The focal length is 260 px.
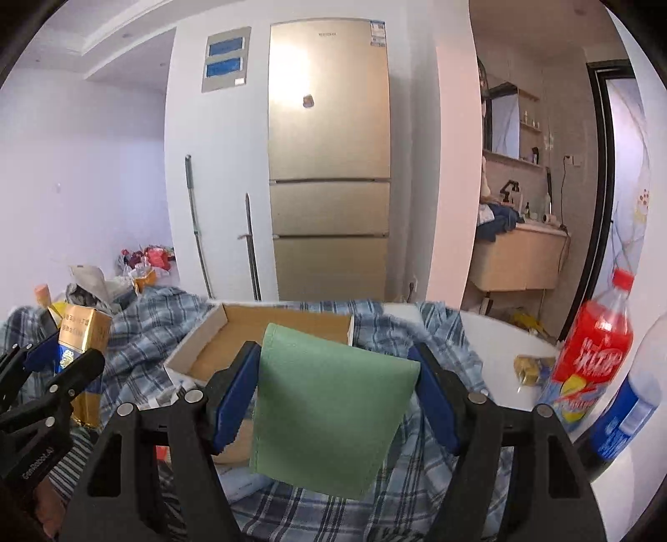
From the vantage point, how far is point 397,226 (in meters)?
1.645

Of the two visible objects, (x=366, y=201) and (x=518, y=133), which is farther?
(x=518, y=133)

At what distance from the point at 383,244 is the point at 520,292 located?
1.551 meters

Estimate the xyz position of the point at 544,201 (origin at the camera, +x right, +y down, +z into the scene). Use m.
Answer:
(1.597, -0.576, 1.378)

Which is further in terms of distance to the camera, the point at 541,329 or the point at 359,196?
the point at 541,329

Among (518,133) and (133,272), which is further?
(133,272)

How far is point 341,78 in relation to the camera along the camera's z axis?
0.848m

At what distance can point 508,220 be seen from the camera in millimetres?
1091

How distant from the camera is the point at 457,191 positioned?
43.60 inches

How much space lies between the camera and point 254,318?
0.441 metres

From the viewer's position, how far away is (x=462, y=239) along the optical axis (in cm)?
120.4

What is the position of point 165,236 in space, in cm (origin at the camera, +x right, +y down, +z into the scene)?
(-236.9, -59.9, 305.4)

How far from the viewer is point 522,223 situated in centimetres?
114.1

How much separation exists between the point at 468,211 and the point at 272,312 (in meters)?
1.140

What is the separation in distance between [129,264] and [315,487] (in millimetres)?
3166

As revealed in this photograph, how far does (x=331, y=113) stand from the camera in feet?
3.011

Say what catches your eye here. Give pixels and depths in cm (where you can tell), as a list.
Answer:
- gold refrigerator [328, 166]: 101.2 cm
- matte green pouch [328, 417]: 10.4 cm
- rumpled blue plaid cloth [455, 352]: 33.5 cm
- open cardboard box [244, 335]
- blue-labelled bottle [630, 413]
- white desk [501, 346]: 38.7 cm

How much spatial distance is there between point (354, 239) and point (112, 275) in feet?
9.407
